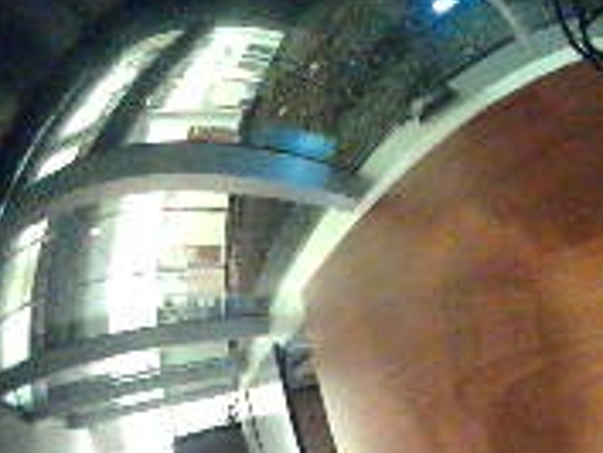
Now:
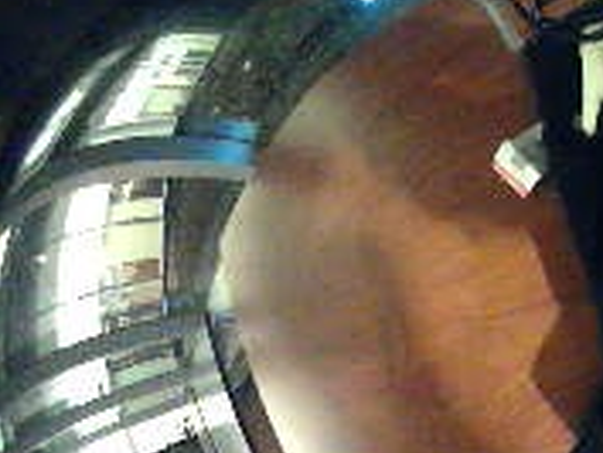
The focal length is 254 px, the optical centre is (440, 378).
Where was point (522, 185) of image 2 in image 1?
out of view
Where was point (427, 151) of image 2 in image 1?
out of view
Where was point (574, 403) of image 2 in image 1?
out of view
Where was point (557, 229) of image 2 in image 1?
out of view
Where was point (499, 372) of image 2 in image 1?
out of view
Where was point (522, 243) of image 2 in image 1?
out of view
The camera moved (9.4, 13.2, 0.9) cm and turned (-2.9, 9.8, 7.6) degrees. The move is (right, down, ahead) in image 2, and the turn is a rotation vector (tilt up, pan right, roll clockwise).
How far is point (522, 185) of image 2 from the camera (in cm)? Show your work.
In image 1: out of view, so can't triangulate
Estimated depth ≈ 13.5 cm
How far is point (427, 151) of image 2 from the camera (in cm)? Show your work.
In image 1: out of view, so can't triangulate
Estimated depth ≈ 15.8 cm
